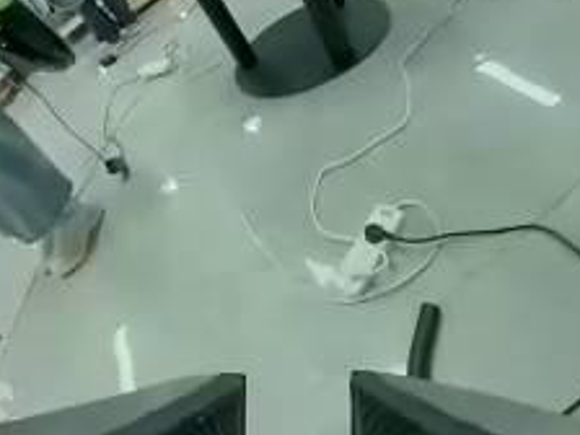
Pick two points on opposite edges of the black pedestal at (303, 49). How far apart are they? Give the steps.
Real size ≈ 57.1 cm
Opposite edges: (240, 81), (388, 7)
Apparent size = √((388 - 240)² + (81 - 7)²) = 165 px
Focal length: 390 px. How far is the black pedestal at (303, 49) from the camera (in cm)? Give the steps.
Depth = focal length · real size / apparent size = 390 · 57.1 / 165 = 135.0 cm
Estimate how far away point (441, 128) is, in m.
0.84
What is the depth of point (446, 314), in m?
0.60
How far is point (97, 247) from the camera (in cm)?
113.8
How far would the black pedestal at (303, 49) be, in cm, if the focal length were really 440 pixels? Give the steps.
Depth = focal length · real size / apparent size = 440 · 57.1 / 165 = 152.3 cm
